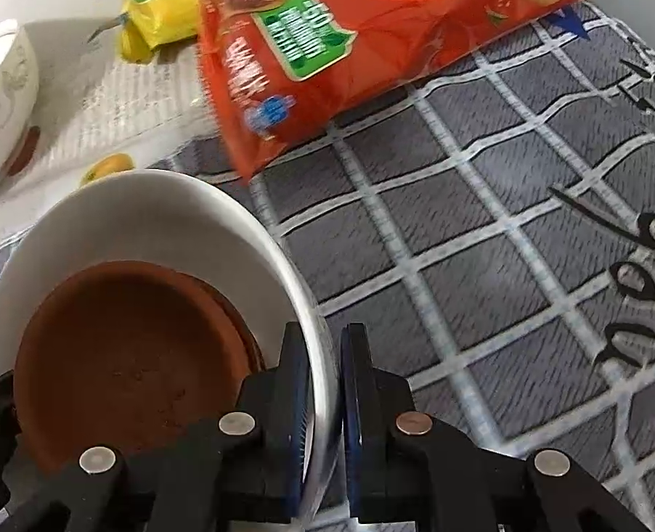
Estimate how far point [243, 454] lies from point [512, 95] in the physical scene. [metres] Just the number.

0.192

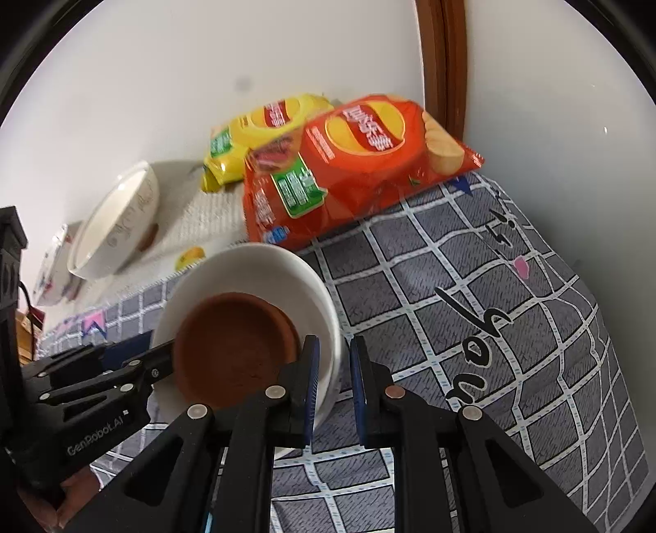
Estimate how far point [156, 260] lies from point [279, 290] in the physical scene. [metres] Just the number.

0.205

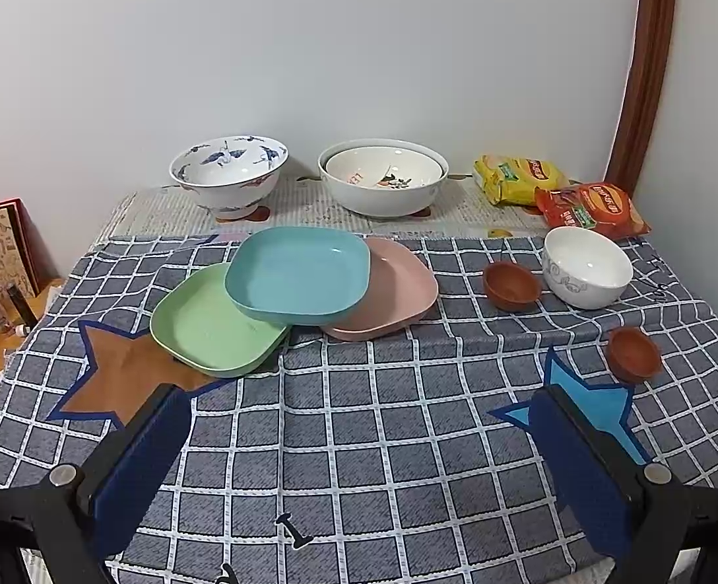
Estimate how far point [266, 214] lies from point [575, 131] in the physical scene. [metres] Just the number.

0.620

